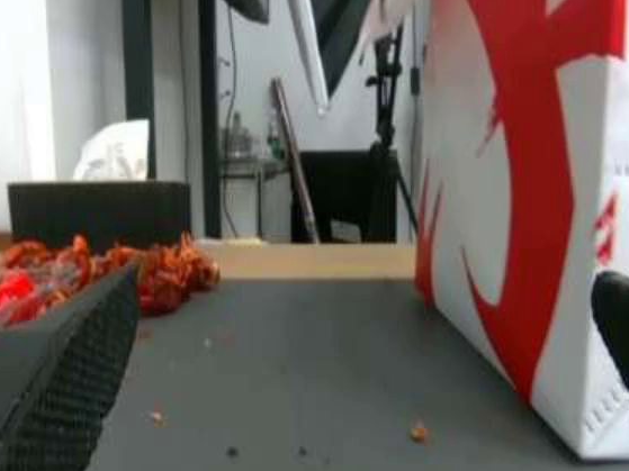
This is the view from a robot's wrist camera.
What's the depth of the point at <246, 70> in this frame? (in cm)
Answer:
279.4
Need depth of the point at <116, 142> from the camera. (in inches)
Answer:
30.7
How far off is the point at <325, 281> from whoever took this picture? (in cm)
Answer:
57.6
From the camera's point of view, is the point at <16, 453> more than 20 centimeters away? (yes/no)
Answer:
No
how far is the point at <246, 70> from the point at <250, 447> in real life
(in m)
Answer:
2.661
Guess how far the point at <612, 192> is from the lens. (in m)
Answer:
0.223
